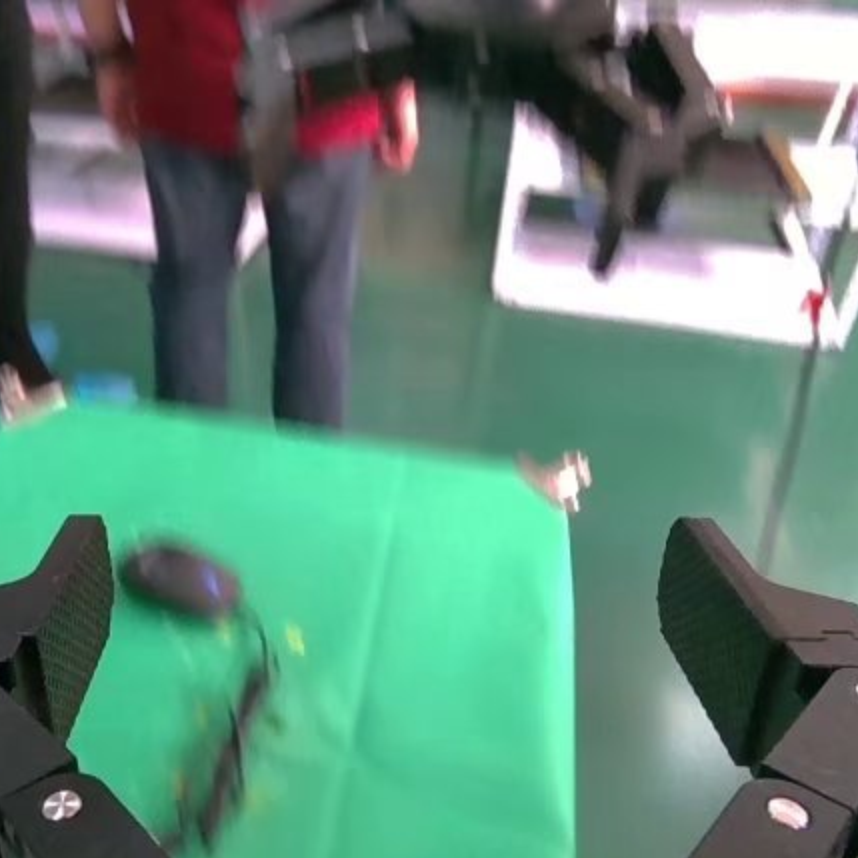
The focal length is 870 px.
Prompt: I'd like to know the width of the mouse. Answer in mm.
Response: roughly 52 millimetres

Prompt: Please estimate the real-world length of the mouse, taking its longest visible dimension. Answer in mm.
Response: roughly 95 millimetres

